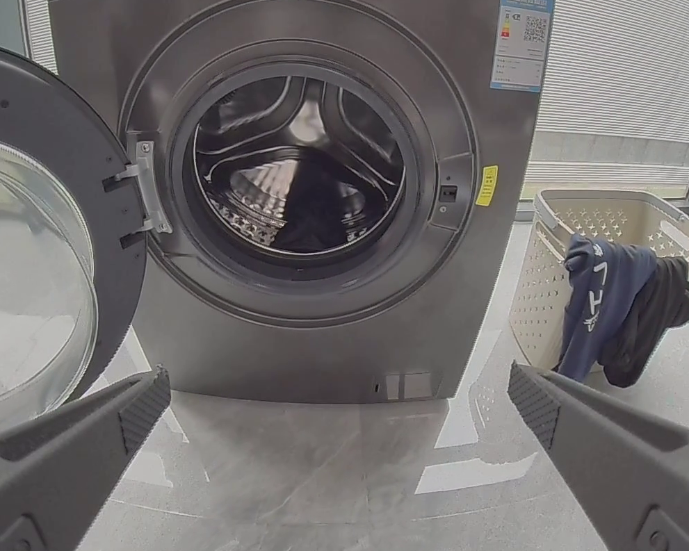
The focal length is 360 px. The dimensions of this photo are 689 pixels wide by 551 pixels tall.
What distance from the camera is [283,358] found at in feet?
2.03

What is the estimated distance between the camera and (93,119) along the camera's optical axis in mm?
306

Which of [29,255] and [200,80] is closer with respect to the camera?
[29,255]

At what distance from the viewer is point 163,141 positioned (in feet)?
1.26

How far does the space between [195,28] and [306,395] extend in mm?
628

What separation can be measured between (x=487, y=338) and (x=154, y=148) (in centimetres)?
81.4

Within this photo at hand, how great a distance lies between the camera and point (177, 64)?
327 millimetres

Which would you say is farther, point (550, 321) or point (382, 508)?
point (550, 321)

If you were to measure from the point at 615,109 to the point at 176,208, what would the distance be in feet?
5.15

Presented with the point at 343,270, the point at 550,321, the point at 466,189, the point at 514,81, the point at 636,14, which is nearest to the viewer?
the point at 514,81

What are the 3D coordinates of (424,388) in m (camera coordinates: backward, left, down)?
(-0.691, -0.151, 0.220)

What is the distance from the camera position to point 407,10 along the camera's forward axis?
0.966ft

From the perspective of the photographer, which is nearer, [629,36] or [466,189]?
[466,189]

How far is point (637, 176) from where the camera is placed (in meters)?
1.33

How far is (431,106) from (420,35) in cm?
8.1

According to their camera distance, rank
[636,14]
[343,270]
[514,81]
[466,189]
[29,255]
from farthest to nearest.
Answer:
[636,14], [343,270], [466,189], [514,81], [29,255]

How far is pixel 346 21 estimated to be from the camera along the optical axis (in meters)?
0.30

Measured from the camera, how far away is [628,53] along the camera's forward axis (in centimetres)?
98.3

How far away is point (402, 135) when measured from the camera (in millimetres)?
385

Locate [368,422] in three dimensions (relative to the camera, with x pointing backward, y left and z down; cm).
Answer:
(-70.0, -4.7, 28.6)

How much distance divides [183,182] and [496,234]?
41.8 centimetres

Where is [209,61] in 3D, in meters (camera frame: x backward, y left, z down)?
(-0.328, 0.148, -0.226)

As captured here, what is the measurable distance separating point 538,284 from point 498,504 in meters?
0.43
